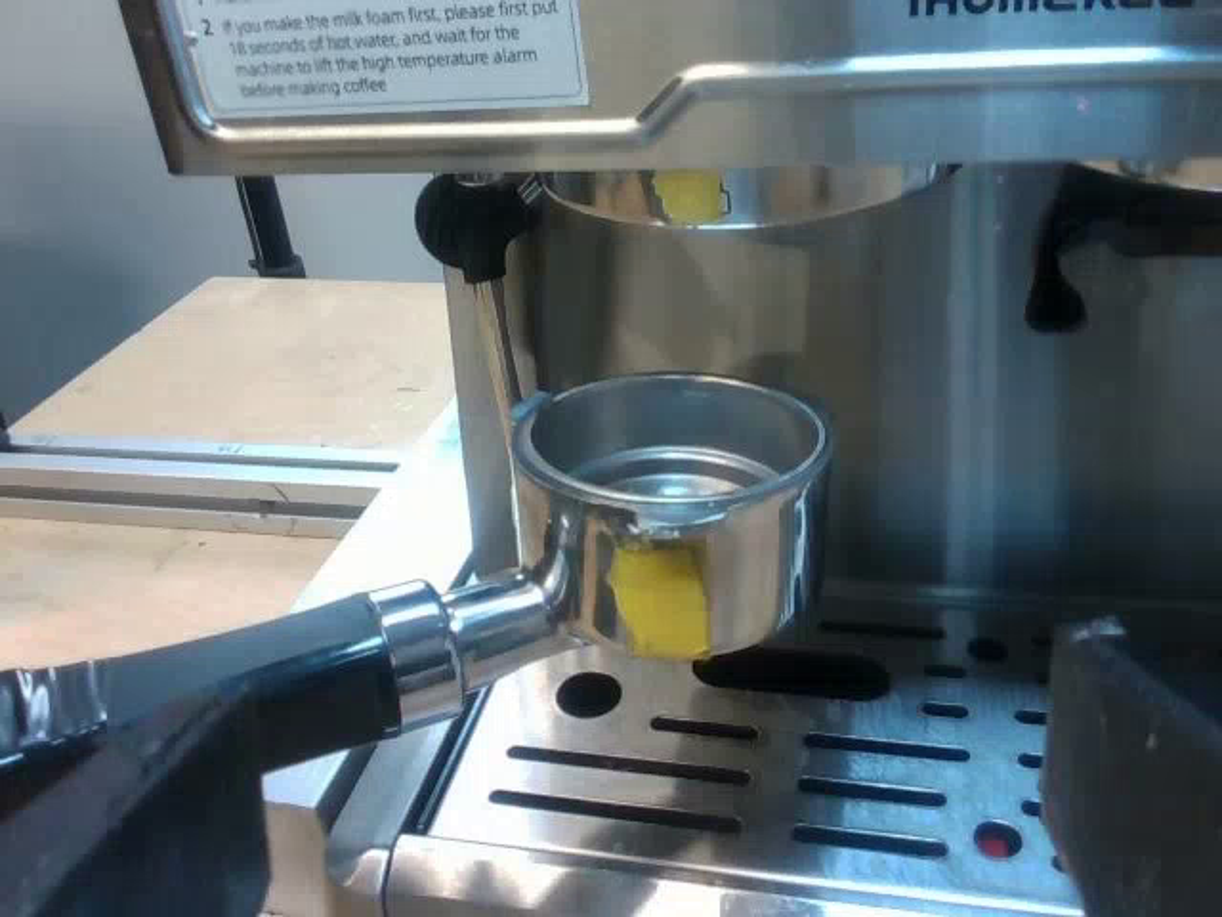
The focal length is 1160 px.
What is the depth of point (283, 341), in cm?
70.5
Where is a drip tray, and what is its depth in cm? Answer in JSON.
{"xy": [764, 784], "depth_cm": 30.0}
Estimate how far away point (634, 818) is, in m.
0.298
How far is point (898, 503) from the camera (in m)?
0.348
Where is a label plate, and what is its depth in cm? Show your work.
Position in the image: (382, 58)
Edges: (172, 63), (585, 63)
Apparent span = 585 - 172 = 413 px
Physical span ≈ 7.4 cm
Depth = focal length * physical span / apparent span = 1160 * 7.4 / 413 = 20.8 cm
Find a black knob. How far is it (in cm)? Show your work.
Position in the image: (470, 220)
Edges: (416, 223), (516, 236)
Apparent span = sqrt((516 - 416)^2 + (236 - 223)^2) = 101 px
Physical span ≈ 2.8 cm
Depth = focal length * physical span / apparent span = 1160 * 2.8 / 101 = 32.2 cm
